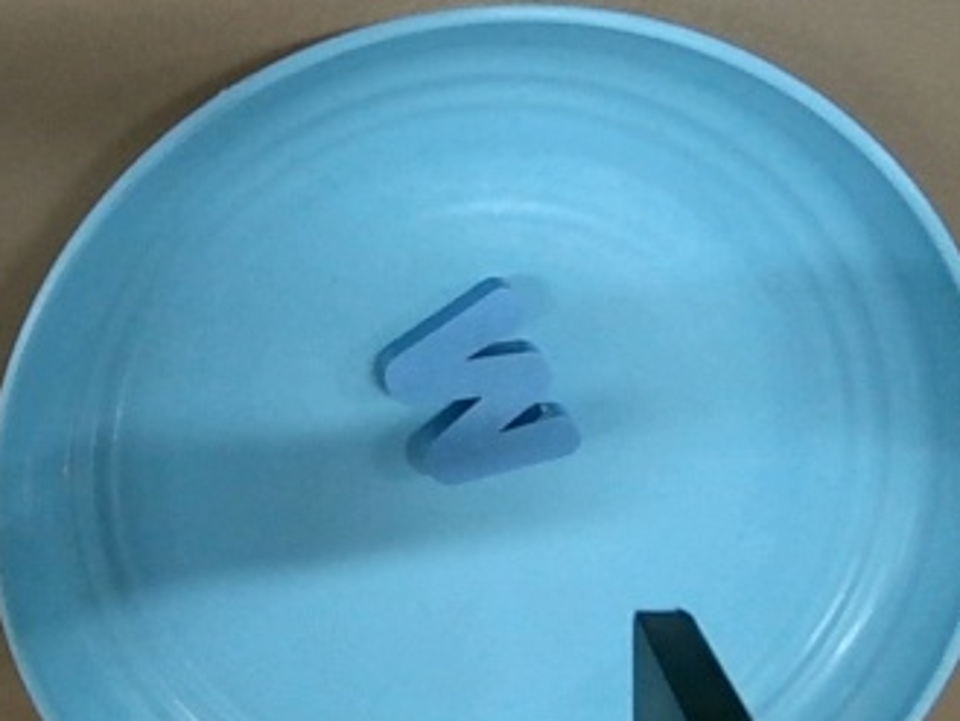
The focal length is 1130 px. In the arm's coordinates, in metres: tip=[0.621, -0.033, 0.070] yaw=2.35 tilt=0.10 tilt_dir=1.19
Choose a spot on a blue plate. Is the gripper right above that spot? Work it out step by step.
Blue plate: pixel (328, 664)
Where the gripper would land: (306, 439)
Error right in the image ~ 0.003 m
Error up in the image ~ -0.052 m
Image right, in the arm's axes = (cos(yaw), sin(yaw)) = (cos(2.35), sin(2.35)) = (-0.703, 0.711)
Image up, in the arm's axes = (-sin(yaw), cos(yaw)) = (-0.711, -0.703)
Move = error right * image right + error up * image up = 0.003 * (-0.703, 0.711) + (-0.052) * (-0.711, -0.703) = (0.035, 0.039) m
Target = tip + move = (0.621, -0.033) + (0.035, 0.039) = (0.656, 0.006) m
Distance to move = sqrt(0.035**2 + 0.039**2) = 0.052 m
Lined up (within 0.02 m)? 0.052 >= 0.02, so no
